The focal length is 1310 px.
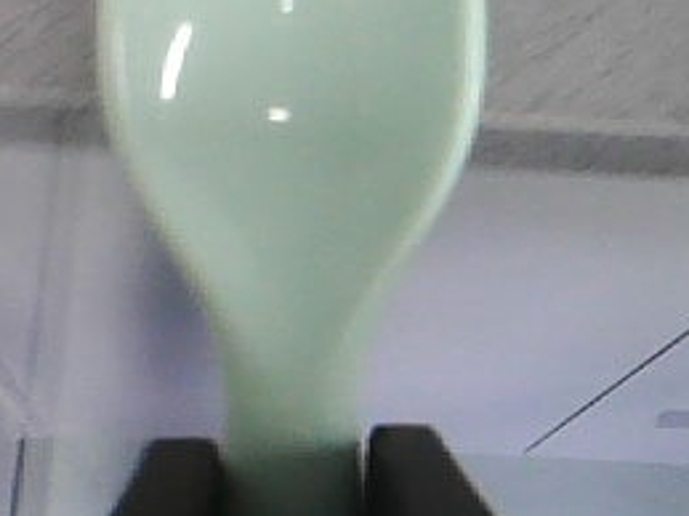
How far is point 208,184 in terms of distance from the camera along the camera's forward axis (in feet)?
0.460

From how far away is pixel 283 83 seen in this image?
153 mm

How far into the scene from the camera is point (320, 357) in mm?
121

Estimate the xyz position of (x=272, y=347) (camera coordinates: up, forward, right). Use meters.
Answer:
(-0.008, 0.121, -0.007)

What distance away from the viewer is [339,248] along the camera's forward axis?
5.20 inches

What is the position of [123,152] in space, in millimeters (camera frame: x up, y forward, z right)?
(11, 137, -23)

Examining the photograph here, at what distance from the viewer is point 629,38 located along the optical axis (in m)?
0.416

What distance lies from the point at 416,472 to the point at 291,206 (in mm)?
40

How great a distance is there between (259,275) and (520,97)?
0.304 metres

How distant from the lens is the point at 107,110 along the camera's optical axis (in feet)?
0.457

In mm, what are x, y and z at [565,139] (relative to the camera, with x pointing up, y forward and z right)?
(38, 427, 71)

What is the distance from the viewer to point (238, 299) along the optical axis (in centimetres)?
12.5

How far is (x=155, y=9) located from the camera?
0.506ft

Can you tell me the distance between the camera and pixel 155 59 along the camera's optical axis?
151 mm
